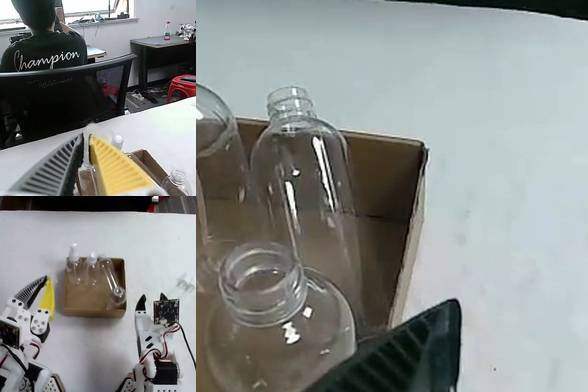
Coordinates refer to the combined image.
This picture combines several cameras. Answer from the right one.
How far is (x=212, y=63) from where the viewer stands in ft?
1.474

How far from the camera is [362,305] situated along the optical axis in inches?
11.69

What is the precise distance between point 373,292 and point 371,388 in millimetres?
199

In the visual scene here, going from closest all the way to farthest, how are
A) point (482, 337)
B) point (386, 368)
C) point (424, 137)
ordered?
point (386, 368) → point (482, 337) → point (424, 137)

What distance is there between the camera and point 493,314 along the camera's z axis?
0.294 m

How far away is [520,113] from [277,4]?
21.8cm

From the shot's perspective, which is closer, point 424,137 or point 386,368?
point 386,368

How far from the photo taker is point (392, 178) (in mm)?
314

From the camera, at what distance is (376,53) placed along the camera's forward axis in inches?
18.23

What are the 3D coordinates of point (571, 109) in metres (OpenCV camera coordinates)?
(0.125, -0.062, 0.419)

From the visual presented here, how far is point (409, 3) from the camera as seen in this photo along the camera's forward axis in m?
0.513

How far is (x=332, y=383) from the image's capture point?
102mm

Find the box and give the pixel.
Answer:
[410,225]

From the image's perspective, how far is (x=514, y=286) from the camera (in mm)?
305

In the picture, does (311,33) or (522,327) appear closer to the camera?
(522,327)

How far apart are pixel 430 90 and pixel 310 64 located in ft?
0.282

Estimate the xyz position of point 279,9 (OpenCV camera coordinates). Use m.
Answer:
(-0.085, -0.143, 0.504)

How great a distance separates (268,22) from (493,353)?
0.324 meters
